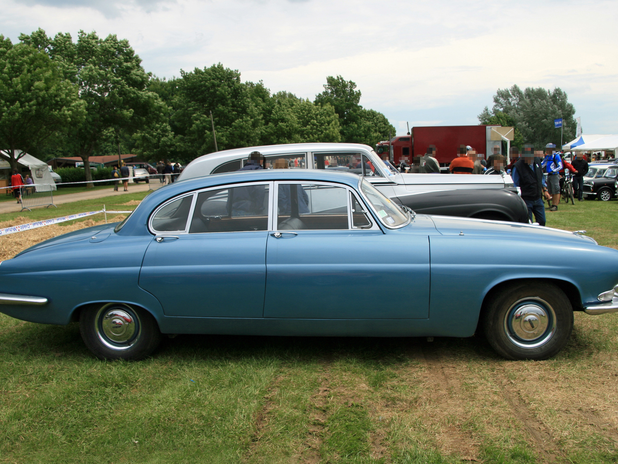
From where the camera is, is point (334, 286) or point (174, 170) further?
point (174, 170)

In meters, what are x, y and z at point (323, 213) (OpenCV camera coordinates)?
(0.13, -0.16, 4.12)

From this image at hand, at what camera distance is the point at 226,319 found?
397 centimetres

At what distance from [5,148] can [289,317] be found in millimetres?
32715

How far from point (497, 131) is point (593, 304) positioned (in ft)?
72.9

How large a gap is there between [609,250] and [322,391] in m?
2.60

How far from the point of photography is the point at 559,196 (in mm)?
15507

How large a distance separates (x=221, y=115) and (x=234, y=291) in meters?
46.7

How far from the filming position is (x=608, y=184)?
60.8ft

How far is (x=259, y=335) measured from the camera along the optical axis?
13.7 feet

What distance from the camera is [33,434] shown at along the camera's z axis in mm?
3148

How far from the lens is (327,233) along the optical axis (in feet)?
12.9

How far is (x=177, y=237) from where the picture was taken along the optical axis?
4075mm

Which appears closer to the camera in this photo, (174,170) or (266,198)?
(266,198)

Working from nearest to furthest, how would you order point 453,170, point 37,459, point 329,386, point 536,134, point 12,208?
point 37,459 → point 329,386 → point 453,170 → point 12,208 → point 536,134

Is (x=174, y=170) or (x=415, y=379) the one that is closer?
(x=415, y=379)

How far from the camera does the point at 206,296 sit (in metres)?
3.92

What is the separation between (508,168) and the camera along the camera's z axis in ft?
63.2

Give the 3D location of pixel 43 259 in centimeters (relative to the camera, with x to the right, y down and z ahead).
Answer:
(-228, 23, 415)

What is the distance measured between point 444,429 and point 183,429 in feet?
5.53

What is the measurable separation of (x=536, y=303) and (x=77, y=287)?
12.4 feet

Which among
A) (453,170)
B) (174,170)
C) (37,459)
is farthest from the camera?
(174,170)

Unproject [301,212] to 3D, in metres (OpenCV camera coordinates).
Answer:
(-0.07, -0.17, 4.18)
